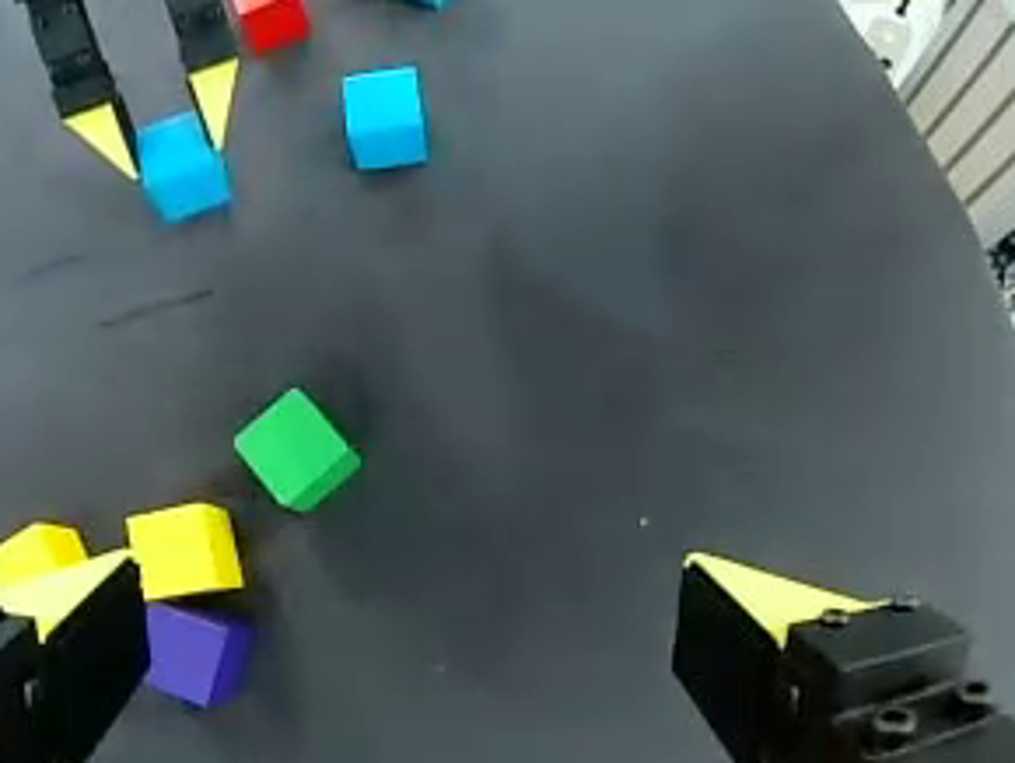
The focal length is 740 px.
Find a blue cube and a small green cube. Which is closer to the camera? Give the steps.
Blue cube: at (386, 124), depth ≈ 28.9 cm
Small green cube: at (299, 456), depth ≈ 24.6 cm
Depths: 24.6 < 28.9
Closer to the camera: small green cube
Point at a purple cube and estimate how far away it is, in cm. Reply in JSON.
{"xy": [201, 656], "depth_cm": 22.2}
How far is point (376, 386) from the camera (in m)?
0.281
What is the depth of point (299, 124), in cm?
32.8
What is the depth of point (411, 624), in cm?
24.7
